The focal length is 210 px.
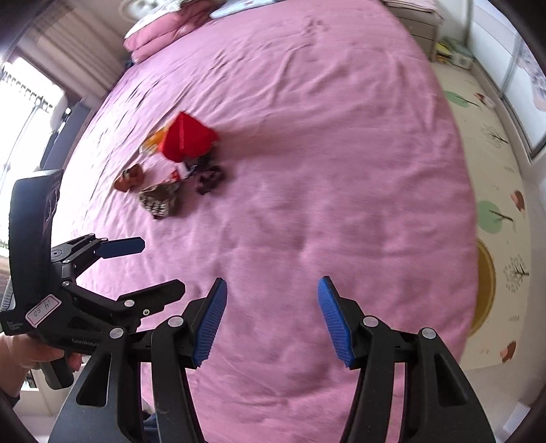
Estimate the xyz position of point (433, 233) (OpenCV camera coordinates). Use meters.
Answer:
(0.216, 0.007, 0.218)

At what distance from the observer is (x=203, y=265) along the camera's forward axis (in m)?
0.305

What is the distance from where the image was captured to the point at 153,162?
436 mm

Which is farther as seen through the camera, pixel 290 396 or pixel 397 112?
pixel 397 112

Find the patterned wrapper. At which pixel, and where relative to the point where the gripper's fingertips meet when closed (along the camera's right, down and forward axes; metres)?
(158, 199), offset (-0.212, -0.091, 0.220)

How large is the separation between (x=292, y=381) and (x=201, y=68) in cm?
83.6

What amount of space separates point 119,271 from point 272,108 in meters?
0.478

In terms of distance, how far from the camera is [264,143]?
0.331 meters

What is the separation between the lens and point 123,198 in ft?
1.433

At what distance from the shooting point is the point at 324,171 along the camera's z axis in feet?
0.935

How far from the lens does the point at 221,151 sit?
14.16 inches

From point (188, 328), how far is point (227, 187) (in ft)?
0.914

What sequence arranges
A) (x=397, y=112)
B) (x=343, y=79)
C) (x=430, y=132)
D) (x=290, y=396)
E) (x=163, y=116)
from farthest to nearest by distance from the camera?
(x=163, y=116), (x=343, y=79), (x=397, y=112), (x=430, y=132), (x=290, y=396)

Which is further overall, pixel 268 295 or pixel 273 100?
pixel 273 100

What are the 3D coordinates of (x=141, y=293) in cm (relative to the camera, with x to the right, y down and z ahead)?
(-8.9, 4.4, 11.8)

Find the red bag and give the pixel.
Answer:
(189, 139)

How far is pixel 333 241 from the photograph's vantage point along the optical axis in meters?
0.257

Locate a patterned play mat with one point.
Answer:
(491, 190)

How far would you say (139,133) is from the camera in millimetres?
514

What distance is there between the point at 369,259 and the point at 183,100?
601 mm
